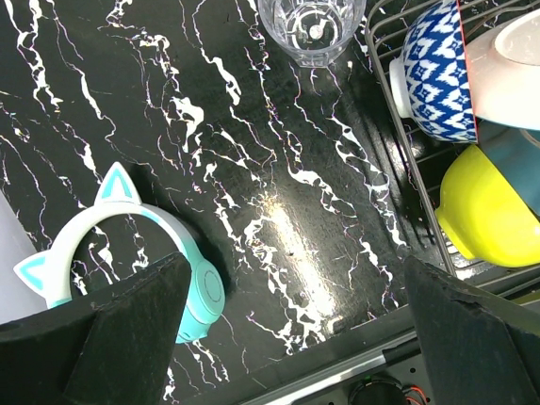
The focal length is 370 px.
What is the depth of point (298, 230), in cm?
39.9
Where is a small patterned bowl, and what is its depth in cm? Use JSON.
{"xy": [428, 75], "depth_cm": 25.7}
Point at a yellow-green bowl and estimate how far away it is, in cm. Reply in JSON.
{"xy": [484, 217], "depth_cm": 27.0}
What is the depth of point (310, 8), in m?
0.365
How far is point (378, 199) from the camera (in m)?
0.389
